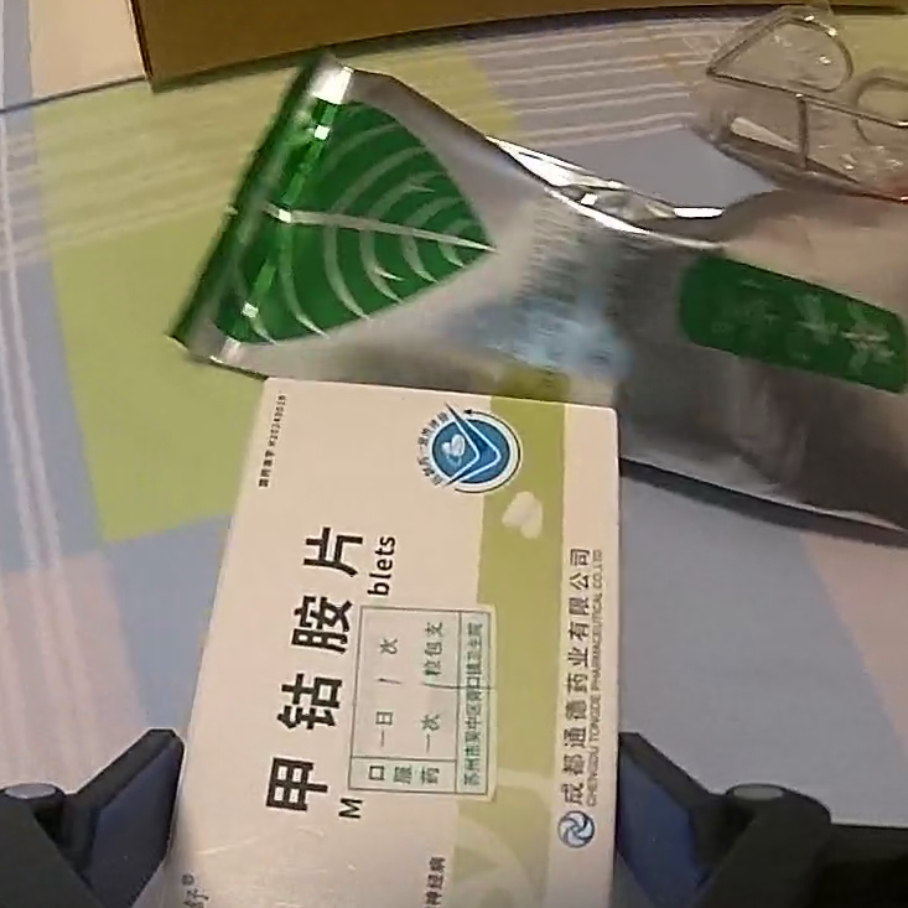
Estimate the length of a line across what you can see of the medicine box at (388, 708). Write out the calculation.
Real size ≈ 6.9 cm
Opposite edges: (197, 692), (616, 729)
Size in the image = √((616 - 197)² + (729 - 692)²) = 421 px
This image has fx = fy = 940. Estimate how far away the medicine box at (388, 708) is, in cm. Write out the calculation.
Distance = focal length × real size / size in the image = 940 × 6.9 / 421 = 15.4 cm
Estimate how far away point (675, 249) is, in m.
0.170
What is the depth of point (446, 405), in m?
0.178
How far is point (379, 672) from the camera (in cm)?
15.3
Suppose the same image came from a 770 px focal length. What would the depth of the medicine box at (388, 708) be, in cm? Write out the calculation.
Distance = focal length × real size / size in the image = 770 × 6.9 / 421 = 12.6 cm
